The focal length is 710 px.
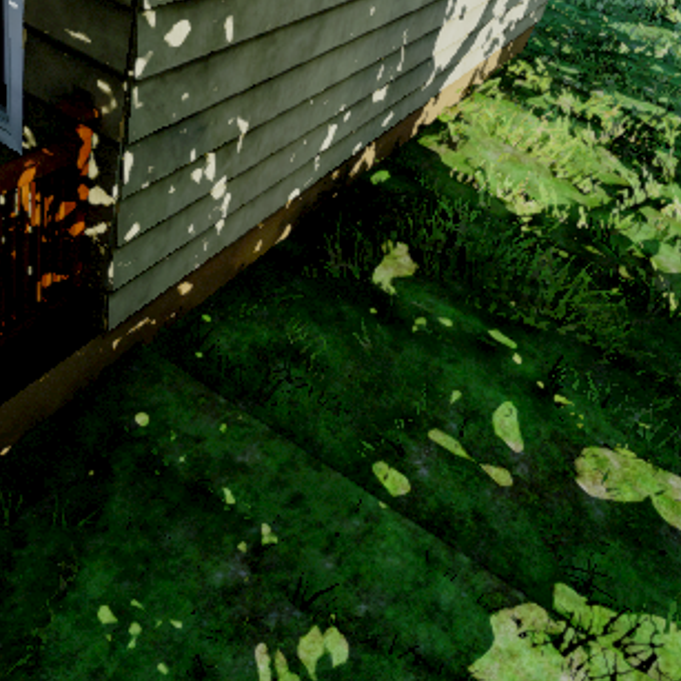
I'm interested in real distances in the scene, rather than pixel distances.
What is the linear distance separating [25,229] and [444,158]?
15.2ft

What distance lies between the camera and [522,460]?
4064 millimetres

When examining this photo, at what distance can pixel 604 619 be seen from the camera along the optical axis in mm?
3472

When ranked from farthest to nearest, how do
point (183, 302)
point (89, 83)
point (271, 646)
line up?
1. point (183, 302)
2. point (271, 646)
3. point (89, 83)

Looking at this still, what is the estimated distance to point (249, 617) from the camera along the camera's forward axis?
113 inches

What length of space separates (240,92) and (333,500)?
6.44ft

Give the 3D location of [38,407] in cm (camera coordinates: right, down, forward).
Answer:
(-139, 31, 309)

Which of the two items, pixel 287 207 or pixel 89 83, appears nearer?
pixel 89 83

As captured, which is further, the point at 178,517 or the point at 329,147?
the point at 329,147

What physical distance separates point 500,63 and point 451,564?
22.5 ft

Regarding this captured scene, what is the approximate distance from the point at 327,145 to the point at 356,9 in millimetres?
909

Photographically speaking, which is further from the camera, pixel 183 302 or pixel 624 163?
pixel 624 163

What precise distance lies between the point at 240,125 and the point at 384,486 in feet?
6.29

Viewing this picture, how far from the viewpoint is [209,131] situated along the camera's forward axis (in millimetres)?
3158

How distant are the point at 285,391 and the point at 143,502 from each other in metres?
1.08

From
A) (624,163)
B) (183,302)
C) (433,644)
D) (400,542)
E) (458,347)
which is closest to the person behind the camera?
(433,644)

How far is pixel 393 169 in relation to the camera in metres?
6.14

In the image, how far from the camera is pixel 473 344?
469 centimetres

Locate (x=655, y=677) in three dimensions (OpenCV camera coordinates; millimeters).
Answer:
(1335, 1470, 3337)

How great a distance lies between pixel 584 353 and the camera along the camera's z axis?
497cm

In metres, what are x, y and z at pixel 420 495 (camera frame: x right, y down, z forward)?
(0.37, 0.78, 3.65)

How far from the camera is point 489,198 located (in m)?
6.15

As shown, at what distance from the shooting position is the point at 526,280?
5.14m
